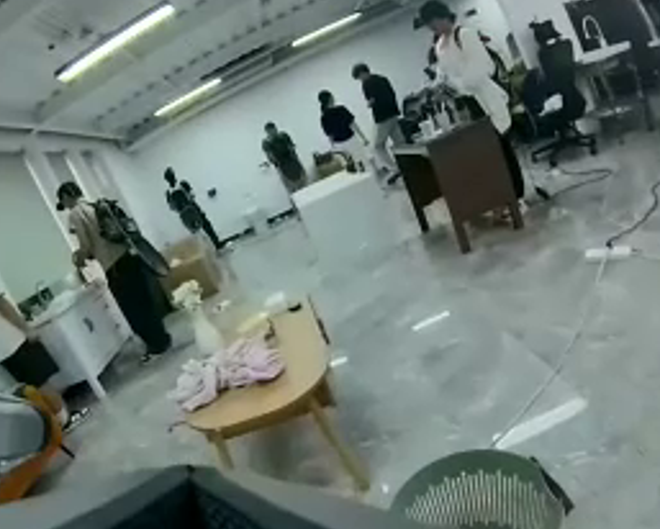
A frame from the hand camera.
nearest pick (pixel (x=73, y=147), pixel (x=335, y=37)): Pixel (x=73, y=147).
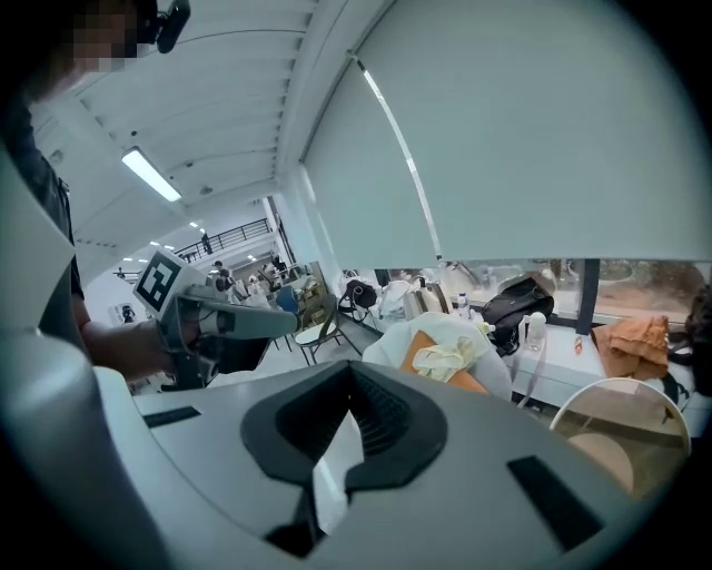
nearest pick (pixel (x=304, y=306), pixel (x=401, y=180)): Pixel (x=401, y=180).
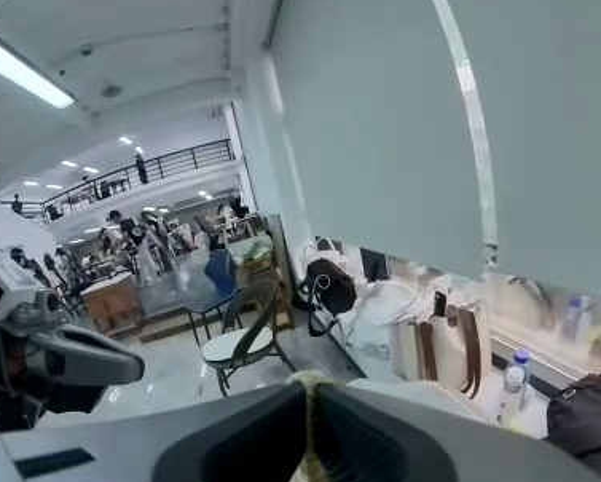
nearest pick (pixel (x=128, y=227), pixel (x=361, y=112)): Pixel (x=361, y=112).
